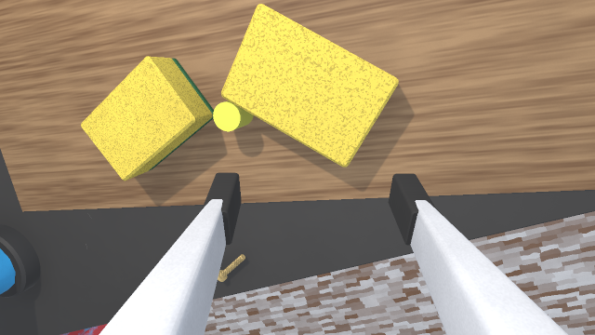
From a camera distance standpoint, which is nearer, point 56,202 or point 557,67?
point 557,67

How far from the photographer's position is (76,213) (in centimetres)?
37.2

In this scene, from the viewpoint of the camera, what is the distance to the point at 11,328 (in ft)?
1.494

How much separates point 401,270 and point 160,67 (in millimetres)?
914

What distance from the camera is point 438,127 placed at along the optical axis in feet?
0.849

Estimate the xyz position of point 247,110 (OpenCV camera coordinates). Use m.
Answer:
(-0.039, -0.044, 0.259)

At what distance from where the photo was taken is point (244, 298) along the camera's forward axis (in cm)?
114.7

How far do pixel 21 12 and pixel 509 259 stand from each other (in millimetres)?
1093

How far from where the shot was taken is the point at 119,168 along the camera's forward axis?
11.50 inches

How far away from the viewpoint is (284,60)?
242 millimetres

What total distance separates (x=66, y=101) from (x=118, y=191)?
102 mm

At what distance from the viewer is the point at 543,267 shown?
0.886 m

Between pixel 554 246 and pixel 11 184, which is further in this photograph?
pixel 554 246

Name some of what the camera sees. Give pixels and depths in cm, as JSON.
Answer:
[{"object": "sponge", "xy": [307, 86], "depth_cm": 24.3}, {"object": "bolt", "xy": [230, 268], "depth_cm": 33.2}, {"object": "cylinder", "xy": [231, 116], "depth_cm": 26.5}]

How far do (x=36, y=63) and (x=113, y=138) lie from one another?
0.444 ft

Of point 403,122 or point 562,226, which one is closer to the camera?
point 403,122

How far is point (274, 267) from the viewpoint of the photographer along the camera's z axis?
32.9cm

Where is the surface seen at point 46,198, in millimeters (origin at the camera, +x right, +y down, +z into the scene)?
(-283, 35, 375)
